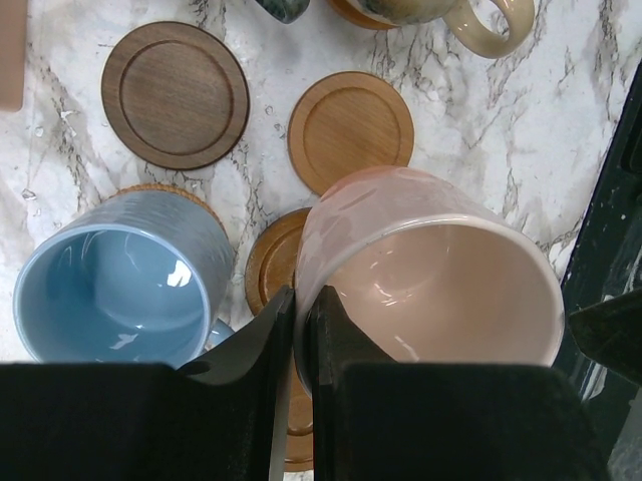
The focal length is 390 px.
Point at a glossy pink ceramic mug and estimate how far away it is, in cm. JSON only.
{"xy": [442, 285], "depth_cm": 19.2}
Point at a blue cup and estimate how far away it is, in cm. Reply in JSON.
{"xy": [125, 286], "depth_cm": 26.5}
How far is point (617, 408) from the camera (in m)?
0.39
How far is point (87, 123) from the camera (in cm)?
24.8
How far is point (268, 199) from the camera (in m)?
0.28
